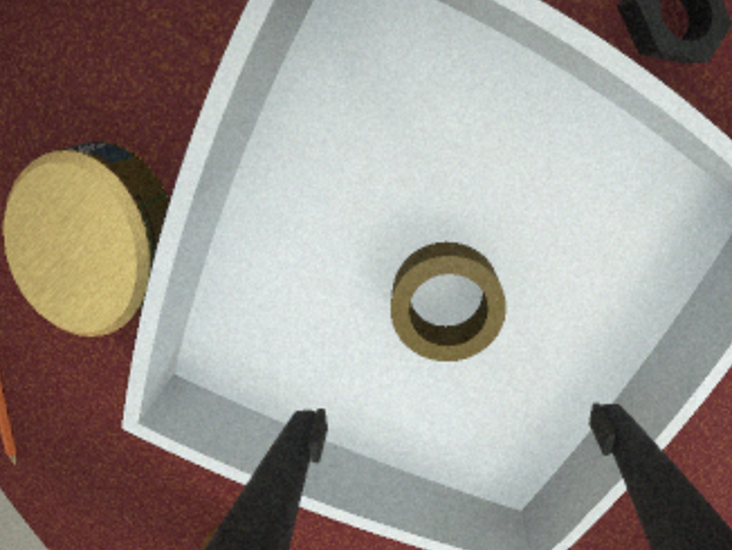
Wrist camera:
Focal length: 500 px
The arm brings its fingertips to the can @ 86,234 by translating the gripper 14.7 centimetres to the left, 4.4 centimetres up and 5.6 centimetres forward.
Measured from the fingertips, point 234,12 is 17.8 centimetres away.
In the eye-in-hand camera, the up/down gap between the gripper's aim and the nut @ 697,10 is 13.3 centimetres up.
Relative to the jaws, the side-to-side position of the nut @ 697,10 is 10.2 centimetres to the right.
To point right at the tray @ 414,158, I need to shift 1.4 centimetres to the left and 6.0 centimetres up.
The move that takes the tool tip to point 472,158, in its own frame, is 1.0 centimetres to the right, 6.1 centimetres up and 8.9 centimetres forward.
